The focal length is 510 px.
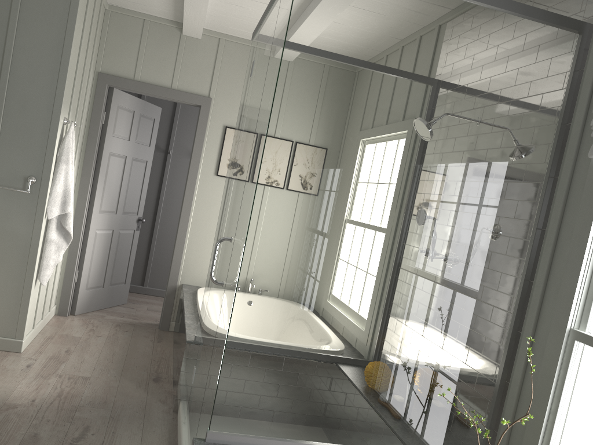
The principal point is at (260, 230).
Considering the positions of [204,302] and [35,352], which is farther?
[35,352]

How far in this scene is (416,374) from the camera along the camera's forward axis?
6.90 feet

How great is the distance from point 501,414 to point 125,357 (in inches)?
108

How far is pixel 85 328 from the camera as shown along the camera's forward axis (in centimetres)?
443

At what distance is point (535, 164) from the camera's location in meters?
2.09

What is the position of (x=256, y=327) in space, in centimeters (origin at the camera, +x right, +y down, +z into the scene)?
(-2, 37, 197)

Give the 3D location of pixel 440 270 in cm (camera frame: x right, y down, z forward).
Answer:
(73, 16, 207)

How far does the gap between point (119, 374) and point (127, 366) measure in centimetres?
16

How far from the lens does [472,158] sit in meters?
2.04

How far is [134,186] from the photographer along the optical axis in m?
5.16

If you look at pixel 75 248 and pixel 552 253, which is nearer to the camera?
pixel 552 253

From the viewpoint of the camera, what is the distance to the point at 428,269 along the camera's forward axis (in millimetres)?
2063

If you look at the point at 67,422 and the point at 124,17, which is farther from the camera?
the point at 124,17

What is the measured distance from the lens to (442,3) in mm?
1957

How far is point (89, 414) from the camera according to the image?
2.94m

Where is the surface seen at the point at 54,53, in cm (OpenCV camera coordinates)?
(-139, -120, 347)

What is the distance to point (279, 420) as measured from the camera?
2.03 metres

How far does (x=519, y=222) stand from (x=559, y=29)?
783mm

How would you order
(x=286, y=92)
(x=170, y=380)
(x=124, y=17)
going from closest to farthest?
(x=286, y=92) → (x=170, y=380) → (x=124, y=17)

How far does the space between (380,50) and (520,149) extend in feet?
2.33

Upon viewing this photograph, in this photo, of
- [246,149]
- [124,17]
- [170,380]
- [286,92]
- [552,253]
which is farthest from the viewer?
[124,17]

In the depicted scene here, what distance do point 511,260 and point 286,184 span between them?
3.29ft

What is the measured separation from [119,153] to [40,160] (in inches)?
52.5
